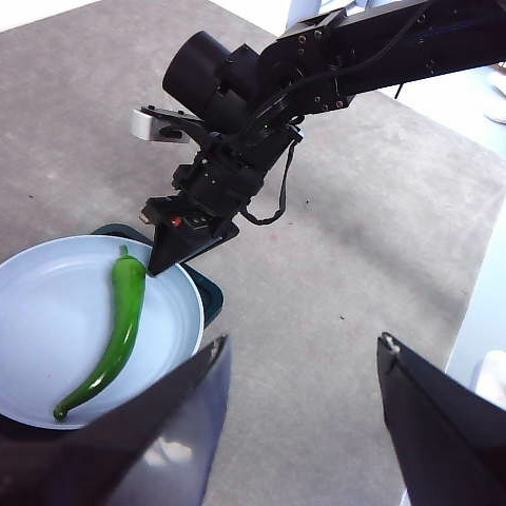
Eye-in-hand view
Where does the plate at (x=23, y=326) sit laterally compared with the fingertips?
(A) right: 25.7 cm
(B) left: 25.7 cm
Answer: (B) left: 25.7 cm
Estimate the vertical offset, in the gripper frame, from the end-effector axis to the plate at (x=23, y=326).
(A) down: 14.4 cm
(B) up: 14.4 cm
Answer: (A) down: 14.4 cm
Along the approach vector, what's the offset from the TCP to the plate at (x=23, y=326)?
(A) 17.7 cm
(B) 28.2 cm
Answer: (B) 28.2 cm
